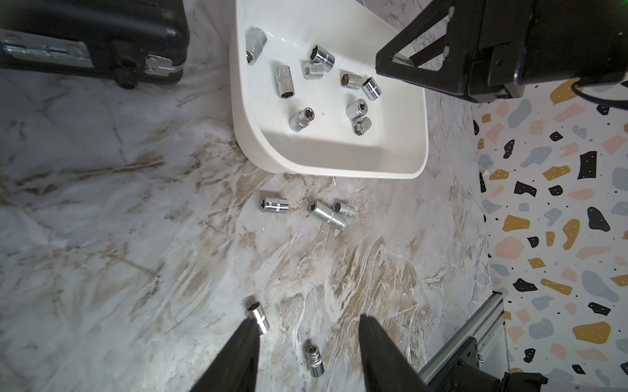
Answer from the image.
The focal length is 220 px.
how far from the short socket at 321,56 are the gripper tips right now 26.0 cm
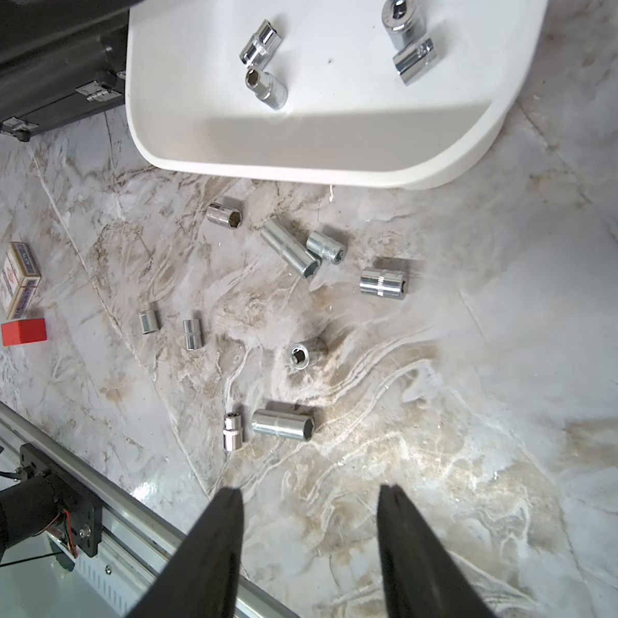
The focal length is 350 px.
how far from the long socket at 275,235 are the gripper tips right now 18.1 cm
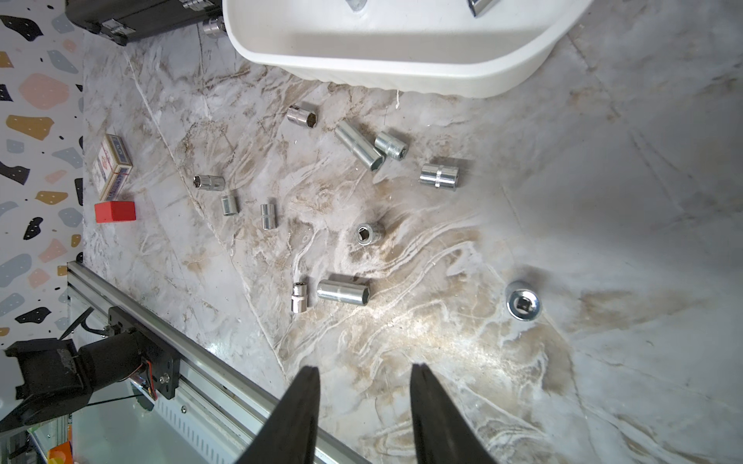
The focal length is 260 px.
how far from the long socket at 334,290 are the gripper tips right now 14.2 cm
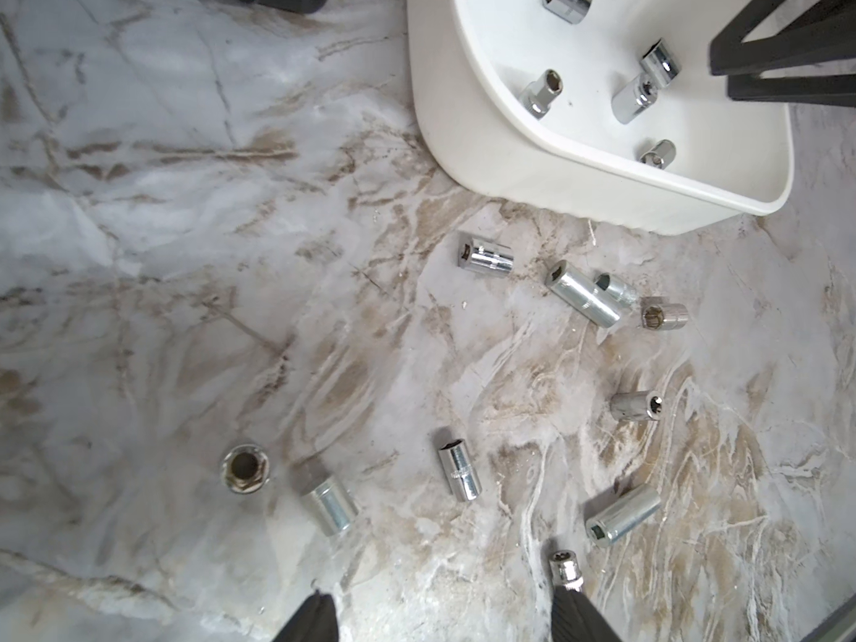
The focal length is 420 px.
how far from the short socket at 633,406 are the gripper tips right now 18.8 cm
